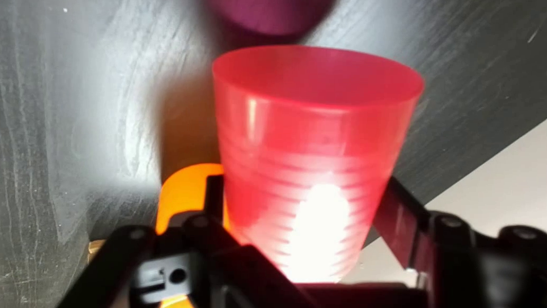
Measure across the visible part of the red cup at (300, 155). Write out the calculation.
Actual span ≈ 6.3 cm
Opposite edges: (218, 125), (385, 186)
Span in the image = √((385 − 218)² + (186 − 125)²) = 178 px
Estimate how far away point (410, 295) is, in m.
0.094
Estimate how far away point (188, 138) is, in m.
0.226
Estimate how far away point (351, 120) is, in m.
0.110
